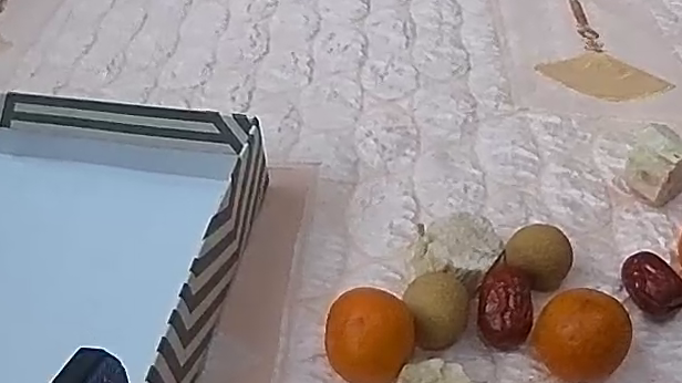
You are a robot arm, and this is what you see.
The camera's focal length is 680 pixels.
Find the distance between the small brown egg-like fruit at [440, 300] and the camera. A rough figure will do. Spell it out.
two hundred twenty-six millimetres
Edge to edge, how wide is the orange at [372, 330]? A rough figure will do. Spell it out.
twenty-nine millimetres
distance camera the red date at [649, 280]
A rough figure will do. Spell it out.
two hundred thirty-eight millimetres
